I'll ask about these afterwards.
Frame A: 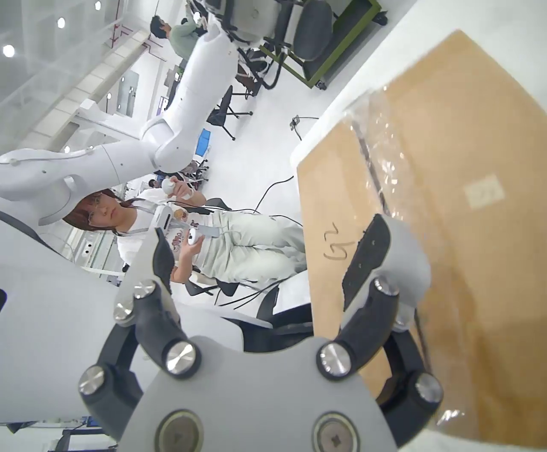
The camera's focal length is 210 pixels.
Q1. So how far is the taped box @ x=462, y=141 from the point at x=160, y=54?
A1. 6984 mm

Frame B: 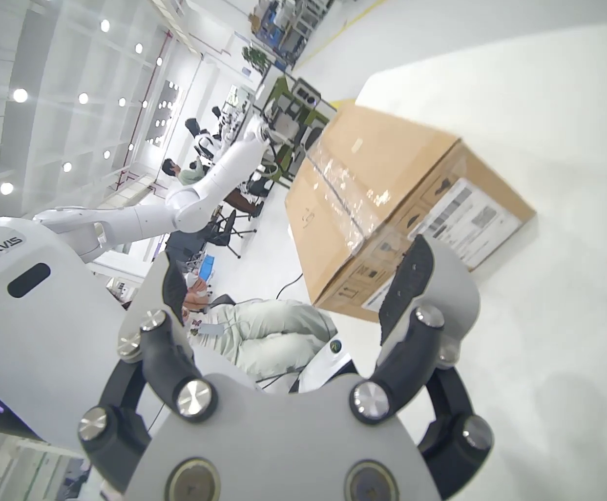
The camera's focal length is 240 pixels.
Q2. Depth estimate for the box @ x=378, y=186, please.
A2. 265 mm

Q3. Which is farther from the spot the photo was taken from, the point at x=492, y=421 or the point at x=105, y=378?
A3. the point at x=105, y=378

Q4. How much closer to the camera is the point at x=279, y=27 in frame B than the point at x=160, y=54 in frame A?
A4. 712 mm

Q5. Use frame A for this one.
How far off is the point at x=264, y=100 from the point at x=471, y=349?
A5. 3079 mm

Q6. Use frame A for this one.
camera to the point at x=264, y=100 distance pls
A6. 2702 mm

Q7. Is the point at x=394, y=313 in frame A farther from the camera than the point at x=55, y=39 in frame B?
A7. nope

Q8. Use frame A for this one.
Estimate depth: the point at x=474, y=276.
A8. 124 mm

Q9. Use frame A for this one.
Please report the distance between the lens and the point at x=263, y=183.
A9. 2090 mm

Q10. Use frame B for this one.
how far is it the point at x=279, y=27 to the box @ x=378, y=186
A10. 5991 mm

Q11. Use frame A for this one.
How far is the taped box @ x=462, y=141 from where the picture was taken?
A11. 149 mm

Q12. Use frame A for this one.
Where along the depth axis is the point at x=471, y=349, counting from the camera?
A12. 114 mm

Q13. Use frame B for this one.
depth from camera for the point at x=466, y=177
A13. 224 mm

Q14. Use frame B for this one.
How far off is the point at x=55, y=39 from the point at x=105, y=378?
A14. 5442 mm

